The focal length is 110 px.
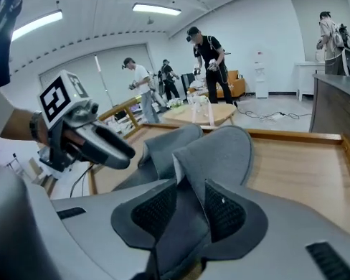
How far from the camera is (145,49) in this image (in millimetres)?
3031

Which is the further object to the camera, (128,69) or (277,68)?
(128,69)

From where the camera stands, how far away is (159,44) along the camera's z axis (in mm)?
3041

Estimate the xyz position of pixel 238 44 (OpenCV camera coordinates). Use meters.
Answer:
(1.545, -2.395, 1.807)

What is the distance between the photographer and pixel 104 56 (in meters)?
2.44

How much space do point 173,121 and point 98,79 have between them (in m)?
2.98

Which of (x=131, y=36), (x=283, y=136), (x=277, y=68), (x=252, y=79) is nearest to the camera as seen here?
(x=283, y=136)

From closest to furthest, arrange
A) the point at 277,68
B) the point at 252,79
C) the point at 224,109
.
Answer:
the point at 224,109
the point at 277,68
the point at 252,79

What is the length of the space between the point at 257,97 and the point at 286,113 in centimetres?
111.3

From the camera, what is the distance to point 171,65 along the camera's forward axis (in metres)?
3.52

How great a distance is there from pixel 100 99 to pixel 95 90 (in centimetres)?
30.6

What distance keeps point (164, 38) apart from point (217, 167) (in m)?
4.75

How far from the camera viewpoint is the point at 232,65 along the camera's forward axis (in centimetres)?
228.7

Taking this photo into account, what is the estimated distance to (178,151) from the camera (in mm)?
152

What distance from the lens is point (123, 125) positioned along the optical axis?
2710 millimetres

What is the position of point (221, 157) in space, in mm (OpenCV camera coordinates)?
(68, 26, 149)

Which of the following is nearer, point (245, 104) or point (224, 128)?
point (224, 128)

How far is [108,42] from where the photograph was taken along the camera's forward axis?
223.7 cm

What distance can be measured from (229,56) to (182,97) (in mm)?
2280

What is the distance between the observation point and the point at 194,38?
3.693ft

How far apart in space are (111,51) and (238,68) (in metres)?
3.79

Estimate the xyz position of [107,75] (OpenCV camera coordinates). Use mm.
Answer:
(-2073, -1823, 2689)

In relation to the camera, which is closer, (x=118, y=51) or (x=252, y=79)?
(x=252, y=79)
